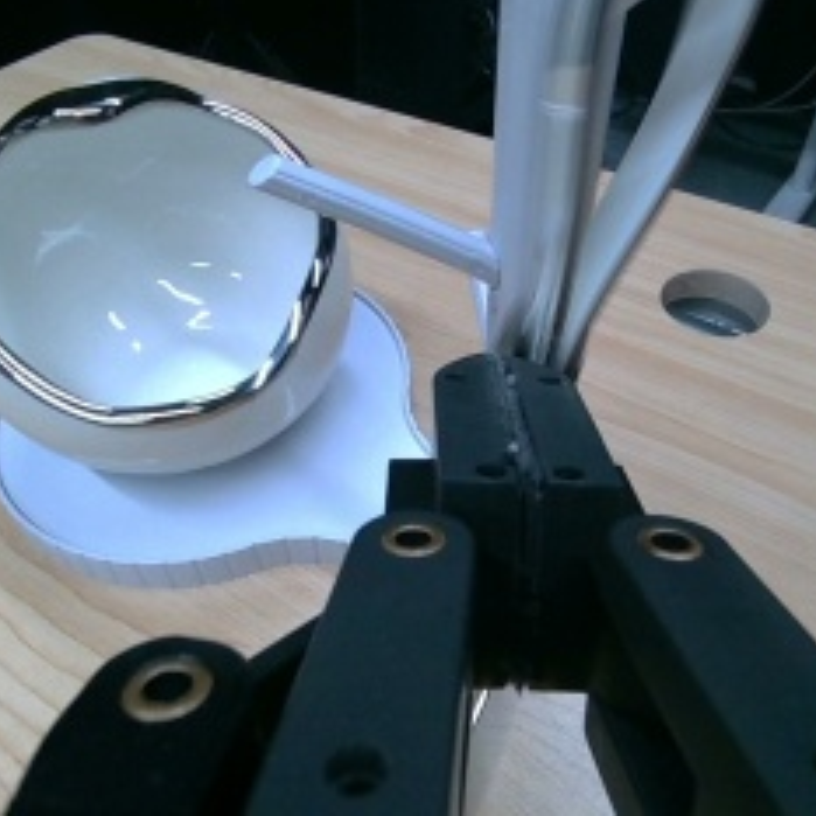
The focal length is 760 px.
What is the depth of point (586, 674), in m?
0.08
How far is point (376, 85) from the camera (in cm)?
162.0
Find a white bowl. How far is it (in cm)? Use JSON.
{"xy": [141, 285], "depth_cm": 29.9}
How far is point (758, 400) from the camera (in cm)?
31.2
